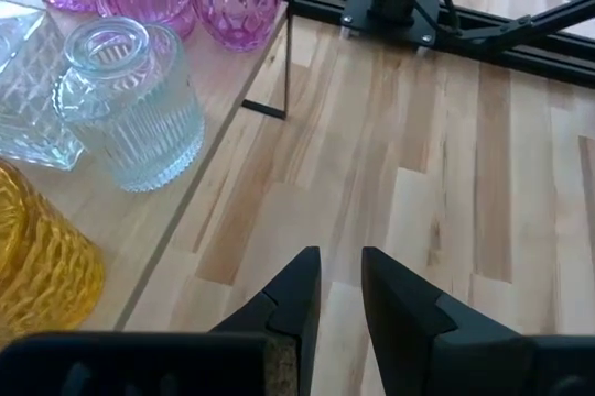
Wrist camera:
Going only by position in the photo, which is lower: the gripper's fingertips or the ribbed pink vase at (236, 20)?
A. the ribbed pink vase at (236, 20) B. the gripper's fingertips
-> B
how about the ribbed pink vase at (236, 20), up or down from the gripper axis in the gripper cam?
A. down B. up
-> B
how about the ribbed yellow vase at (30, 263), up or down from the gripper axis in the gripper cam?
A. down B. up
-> A
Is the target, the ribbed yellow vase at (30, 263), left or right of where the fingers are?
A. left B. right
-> A
